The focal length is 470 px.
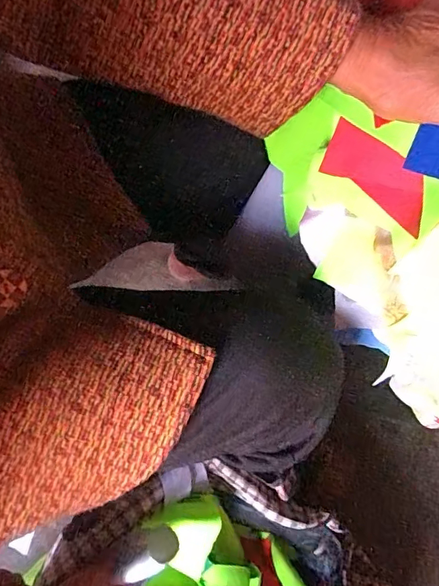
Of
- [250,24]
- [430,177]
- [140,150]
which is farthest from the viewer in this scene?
[140,150]

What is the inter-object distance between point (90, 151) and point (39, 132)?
0.041 metres

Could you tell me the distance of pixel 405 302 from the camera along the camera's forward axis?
314 millimetres

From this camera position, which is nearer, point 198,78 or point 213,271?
point 198,78

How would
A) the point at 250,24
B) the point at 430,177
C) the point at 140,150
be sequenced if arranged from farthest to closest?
the point at 140,150 → the point at 430,177 → the point at 250,24

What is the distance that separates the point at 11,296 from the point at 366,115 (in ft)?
0.898

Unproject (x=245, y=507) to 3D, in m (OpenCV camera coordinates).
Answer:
(0.035, 0.286, 0.626)

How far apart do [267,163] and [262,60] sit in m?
0.103

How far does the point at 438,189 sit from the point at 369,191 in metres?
0.044

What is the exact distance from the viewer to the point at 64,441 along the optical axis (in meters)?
0.287

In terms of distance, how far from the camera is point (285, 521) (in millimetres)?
532

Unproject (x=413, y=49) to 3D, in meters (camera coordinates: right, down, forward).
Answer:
(0.115, -0.144, 0.277)

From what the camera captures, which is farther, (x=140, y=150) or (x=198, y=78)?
(x=140, y=150)

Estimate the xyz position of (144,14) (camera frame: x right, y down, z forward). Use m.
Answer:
(-0.043, -0.158, 0.265)

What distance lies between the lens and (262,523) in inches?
24.54

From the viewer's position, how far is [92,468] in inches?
11.58

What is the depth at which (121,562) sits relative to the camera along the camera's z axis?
1.476 feet

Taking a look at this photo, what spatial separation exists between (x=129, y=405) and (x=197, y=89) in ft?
0.676

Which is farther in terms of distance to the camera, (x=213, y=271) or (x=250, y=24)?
(x=213, y=271)

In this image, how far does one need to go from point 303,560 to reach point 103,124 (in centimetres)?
57.0

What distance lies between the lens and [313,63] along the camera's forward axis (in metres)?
0.279

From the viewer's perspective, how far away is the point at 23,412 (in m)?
0.286

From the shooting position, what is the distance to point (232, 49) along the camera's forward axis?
0.905 feet
